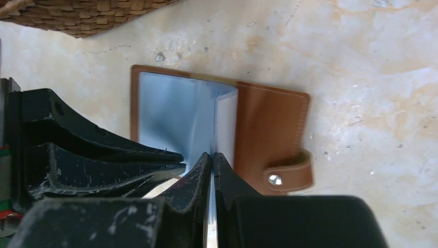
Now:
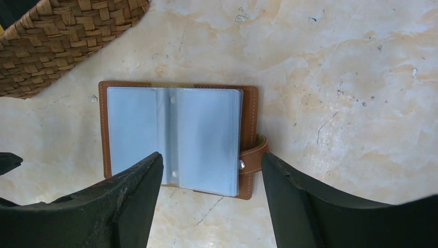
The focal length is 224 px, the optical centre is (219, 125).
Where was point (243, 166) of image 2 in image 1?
moved
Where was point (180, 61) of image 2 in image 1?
[282, 38]
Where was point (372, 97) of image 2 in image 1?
out of view
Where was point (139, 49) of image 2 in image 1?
[233, 10]
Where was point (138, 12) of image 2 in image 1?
out of view
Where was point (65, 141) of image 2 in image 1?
[114, 97]
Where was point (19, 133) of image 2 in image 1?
[61, 75]
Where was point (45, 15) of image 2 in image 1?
out of view
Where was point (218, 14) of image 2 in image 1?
out of view
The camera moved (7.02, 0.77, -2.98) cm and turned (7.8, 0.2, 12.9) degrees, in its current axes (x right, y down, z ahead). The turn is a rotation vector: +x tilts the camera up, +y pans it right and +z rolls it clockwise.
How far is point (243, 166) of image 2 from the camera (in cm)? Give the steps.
In image 1: it moved, so can't triangulate
Estimated depth ≈ 19.2 cm
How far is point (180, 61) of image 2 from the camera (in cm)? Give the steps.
In image 1: (282, 38)
Lens distortion: small
With the camera's turn undone = (282, 38) rotated by (-7.8, -0.2, -12.9) degrees = (262, 60)
Shift in x = 262 - 180 = 82 px
Pixels from centre = 262 - 219 = 43 px
Depth = (focal length · move right - pixels from centre · move ahead) / shift = (224 · 7.02 - 43 · (-2.98)) / 82 = (1572.48 - (-128.14)) / 82 = 1700.62 / 82 = 20.7 cm
